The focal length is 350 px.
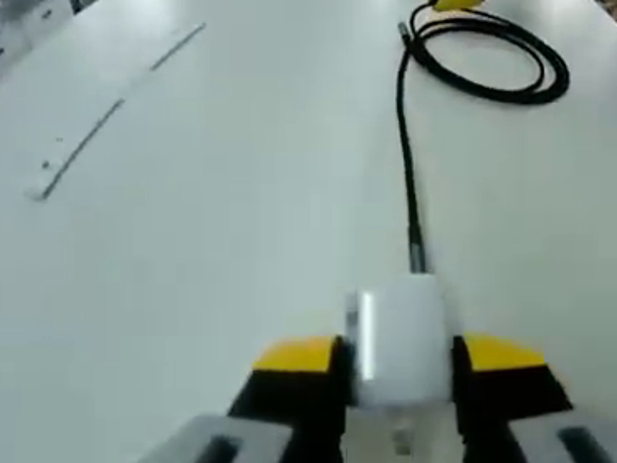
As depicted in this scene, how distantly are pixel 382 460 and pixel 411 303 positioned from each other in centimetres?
7.2

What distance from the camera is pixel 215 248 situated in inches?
7.33

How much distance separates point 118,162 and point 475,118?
0.27m

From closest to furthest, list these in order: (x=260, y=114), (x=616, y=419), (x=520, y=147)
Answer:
(x=616, y=419) → (x=520, y=147) → (x=260, y=114)

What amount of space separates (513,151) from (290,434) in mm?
204

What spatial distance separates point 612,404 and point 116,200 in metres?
0.31

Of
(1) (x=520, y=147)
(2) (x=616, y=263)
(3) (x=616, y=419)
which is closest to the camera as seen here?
(3) (x=616, y=419)

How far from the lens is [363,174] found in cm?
19.9

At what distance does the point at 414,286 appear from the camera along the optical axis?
0.356ft

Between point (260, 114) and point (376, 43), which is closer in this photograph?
point (260, 114)

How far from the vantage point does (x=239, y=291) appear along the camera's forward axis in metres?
0.17

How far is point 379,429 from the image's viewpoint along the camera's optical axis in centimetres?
12.4

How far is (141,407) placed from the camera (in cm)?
14.2

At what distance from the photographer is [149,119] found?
0.27 meters

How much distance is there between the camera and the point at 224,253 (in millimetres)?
184

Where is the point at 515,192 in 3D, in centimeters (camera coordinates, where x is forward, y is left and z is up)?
(17.3, -11.7, 2.0)

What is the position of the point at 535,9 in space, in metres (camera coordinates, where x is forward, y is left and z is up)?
(0.321, -0.291, 0.295)

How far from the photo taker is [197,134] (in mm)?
244

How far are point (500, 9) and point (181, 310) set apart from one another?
1.513 ft

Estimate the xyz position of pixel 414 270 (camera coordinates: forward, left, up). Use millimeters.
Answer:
(144, -44, -17)

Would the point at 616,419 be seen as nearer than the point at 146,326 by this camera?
Yes

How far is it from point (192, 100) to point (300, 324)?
0.703 ft

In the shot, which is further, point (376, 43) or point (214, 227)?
point (376, 43)
